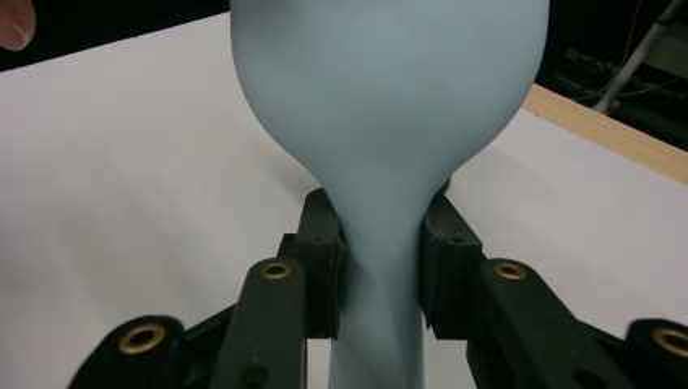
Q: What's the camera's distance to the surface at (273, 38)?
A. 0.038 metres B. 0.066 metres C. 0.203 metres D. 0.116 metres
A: B. 0.066 metres
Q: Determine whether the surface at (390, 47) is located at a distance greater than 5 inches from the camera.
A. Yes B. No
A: B. No
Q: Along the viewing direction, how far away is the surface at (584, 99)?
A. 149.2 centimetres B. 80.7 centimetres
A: A. 149.2 centimetres
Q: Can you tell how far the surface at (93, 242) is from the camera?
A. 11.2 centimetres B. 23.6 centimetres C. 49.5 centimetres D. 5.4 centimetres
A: B. 23.6 centimetres
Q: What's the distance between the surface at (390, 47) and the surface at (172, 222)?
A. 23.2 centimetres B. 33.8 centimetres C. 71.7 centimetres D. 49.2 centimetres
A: A. 23.2 centimetres
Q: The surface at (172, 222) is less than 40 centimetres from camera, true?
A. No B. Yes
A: B. Yes
